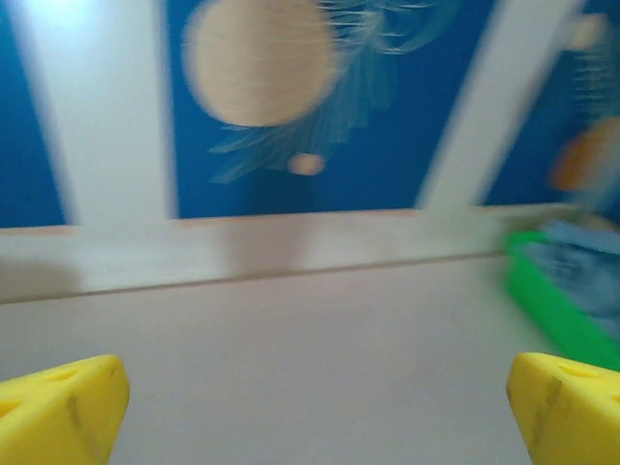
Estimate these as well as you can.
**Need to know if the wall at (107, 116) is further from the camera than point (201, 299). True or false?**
False.

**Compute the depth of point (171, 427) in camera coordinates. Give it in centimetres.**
Around 42.8 centimetres.

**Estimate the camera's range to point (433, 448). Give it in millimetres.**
That's 458 millimetres.

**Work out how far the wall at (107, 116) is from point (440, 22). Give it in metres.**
approx 0.422 metres

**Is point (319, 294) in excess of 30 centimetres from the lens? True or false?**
True.

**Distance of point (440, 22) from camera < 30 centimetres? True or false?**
False.

